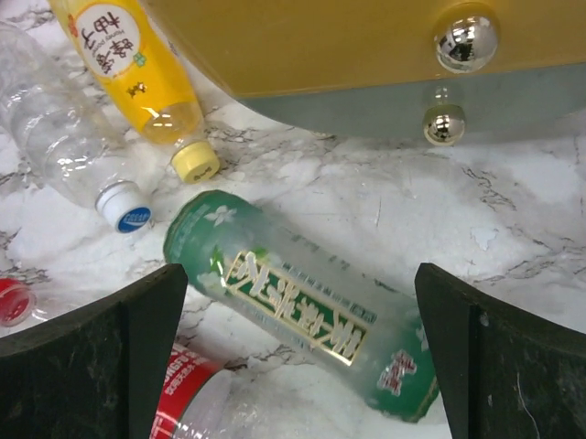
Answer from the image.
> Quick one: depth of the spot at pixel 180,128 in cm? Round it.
Roughly 29 cm.
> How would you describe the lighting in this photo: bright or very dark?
Bright, even lighting
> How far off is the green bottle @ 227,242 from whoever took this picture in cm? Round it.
It's about 23 cm away.
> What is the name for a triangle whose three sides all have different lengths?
It is called a scalene triangle.
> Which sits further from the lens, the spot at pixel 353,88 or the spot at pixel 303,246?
That's the spot at pixel 303,246.
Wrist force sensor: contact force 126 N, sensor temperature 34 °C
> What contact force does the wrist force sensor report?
126 N
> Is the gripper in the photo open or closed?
The gripper is open, with its two fingers spread wide apart.
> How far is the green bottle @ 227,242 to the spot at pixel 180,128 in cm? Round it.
Roughly 11 cm.
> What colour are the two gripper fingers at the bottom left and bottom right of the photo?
The gripper fingers are black.
